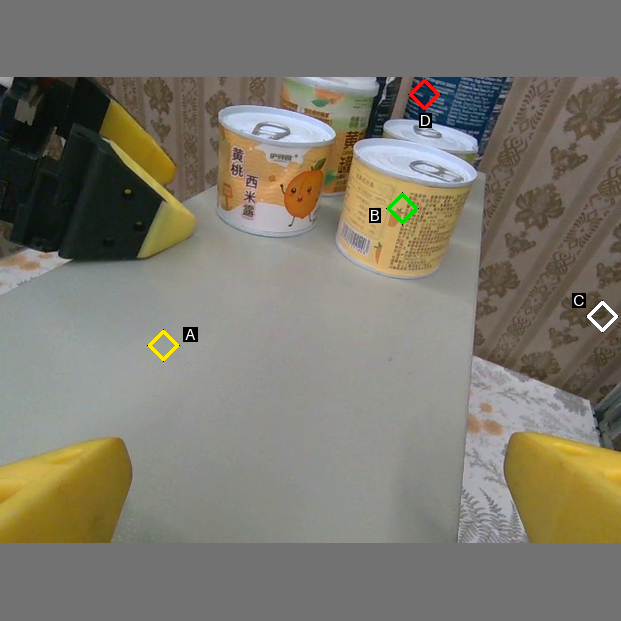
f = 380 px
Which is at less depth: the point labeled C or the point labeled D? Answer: The point labeled D
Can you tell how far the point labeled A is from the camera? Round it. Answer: 16 cm
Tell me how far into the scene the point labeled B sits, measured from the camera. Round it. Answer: 21 cm
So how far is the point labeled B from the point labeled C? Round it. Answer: 60 cm
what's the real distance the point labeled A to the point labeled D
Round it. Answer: 31 cm
